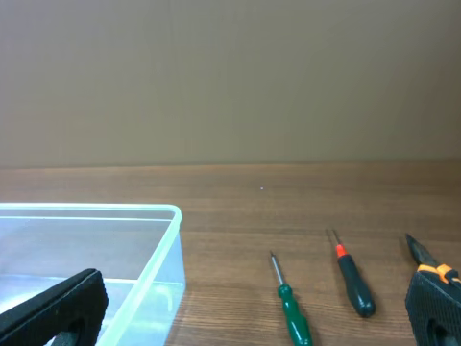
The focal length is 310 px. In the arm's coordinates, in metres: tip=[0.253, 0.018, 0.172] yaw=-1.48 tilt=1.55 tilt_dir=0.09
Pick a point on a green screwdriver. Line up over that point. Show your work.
Green screwdriver: pixel (295, 320)
Where the gripper would land: below the picture
Offset right in the picture ~ 0.022 m
Offset up in the picture ~ 0.125 m
Picture right, in the arm's axes = (cos(yaw), sin(yaw)) = (cos(-1.48), sin(-1.48)) = (0.091, -0.996)
Picture up, in the arm's axes = (-sin(yaw), cos(yaw)) = (0.996, 0.091)
Move = offset right * picture right + offset up * picture up = 0.022 * (0.091, -0.996) + 0.125 * (0.996, 0.091) = (0.127, -0.011) m
Target = tip + move = (0.253, 0.018) + (0.127, -0.011) = (0.380, 0.007) m
Distance to move = sqrt(0.127**2 + (-0.011)**2) = 0.127 m
Lined up already (within 0.02 m)? 0.127 >= 0.02, so no
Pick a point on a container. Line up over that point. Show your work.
Container: pixel (26, 244)
Where the gripper would land: below the picture
Offset right in the picture ~ -0.274 m
Offset up in the picture ~ 0.209 m
Picture right, in the arm's axes = (cos(yaw), sin(yaw)) = (cos(-1.48), sin(-1.48)) = (0.091, -0.996)
Picture up, in the arm's axes = (-sin(yaw), cos(yaw)) = (0.996, 0.091)
Move = offset right * picture right + offset up * picture up = -0.274 * (0.091, -0.996) + 0.209 * (0.996, 0.091) = (0.183, 0.292) m
Target = tip + move = (0.253, 0.018) + (0.183, 0.292) = (0.436, 0.310) m
Distance to move = sqrt(0.183**2 + 0.292**2) = 0.345 m
Lined up already (within 0.02 m)? 0.345 >= 0.02, so no
